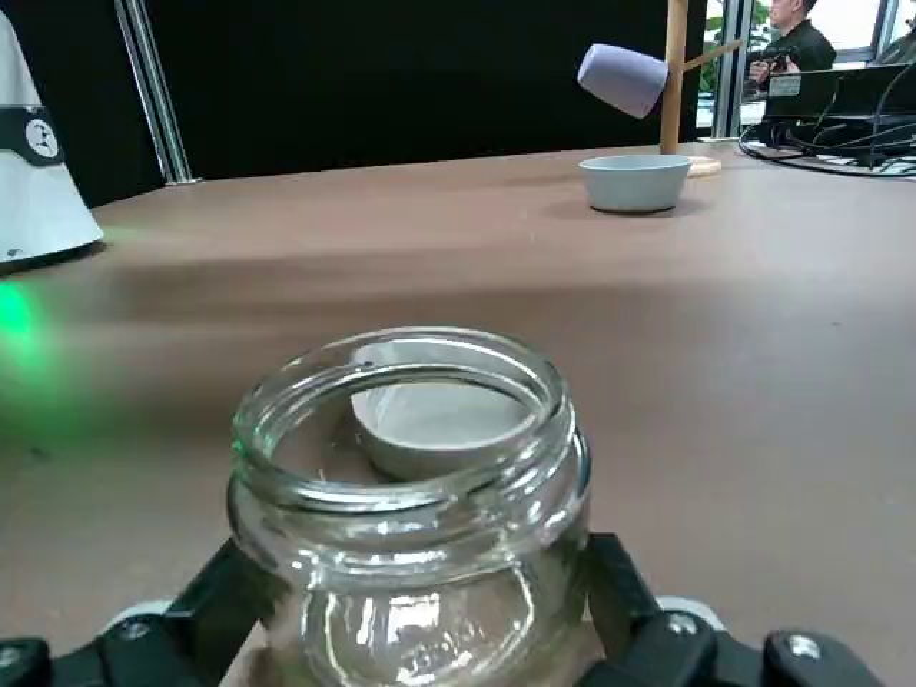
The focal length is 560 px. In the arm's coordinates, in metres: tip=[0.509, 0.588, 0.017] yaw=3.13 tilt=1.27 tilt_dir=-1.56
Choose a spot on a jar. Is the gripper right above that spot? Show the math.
Jar: at (440, 578)
Going straight down, the gripper lands at: (435, 585)
Error right in the image ≈ 0.006 m
Error up in the image ≈ -0.037 m
Image right, in the arm's axes = (cos(yaw), sin(yaw)) = (cos(3.13), sin(3.13)) = (-1.000, 0.012)
Image up, in the arm's axes = (-sin(yaw), cos(yaw)) = (-0.012, -1.000)
Move = error right * image right + error up * image up = 0.006 * (-1.000, 0.012) + (-0.037) * (-0.012, -1.000) = (-0.006, 0.037) m
Target = tip + move = (0.509, 0.588) + (-0.006, 0.037) = (0.503, 0.625) m
Length of the move = sqrt((-0.006)^2 + 0.037^2) = 0.037 m
Lined up (within 0.02 m)? 0.037 >= 0.02, so no
